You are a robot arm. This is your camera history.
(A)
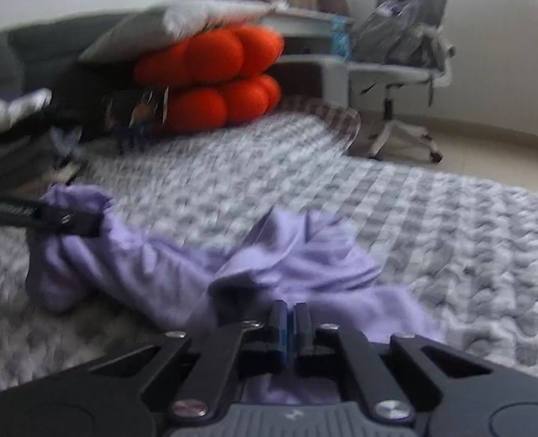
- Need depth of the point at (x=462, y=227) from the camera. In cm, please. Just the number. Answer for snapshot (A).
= 28
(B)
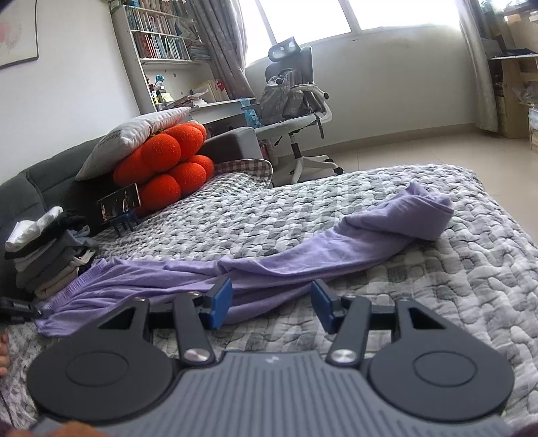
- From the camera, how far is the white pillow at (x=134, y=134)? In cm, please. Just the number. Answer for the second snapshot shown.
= 67
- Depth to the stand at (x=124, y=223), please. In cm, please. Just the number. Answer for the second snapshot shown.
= 71
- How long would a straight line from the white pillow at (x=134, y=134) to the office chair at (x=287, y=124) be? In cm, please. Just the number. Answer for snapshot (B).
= 101
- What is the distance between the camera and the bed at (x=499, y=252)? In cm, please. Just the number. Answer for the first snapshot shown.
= 24
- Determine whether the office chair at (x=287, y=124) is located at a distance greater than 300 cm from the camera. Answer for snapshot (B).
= No
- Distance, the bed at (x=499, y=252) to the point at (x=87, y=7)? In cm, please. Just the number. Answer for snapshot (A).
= 140
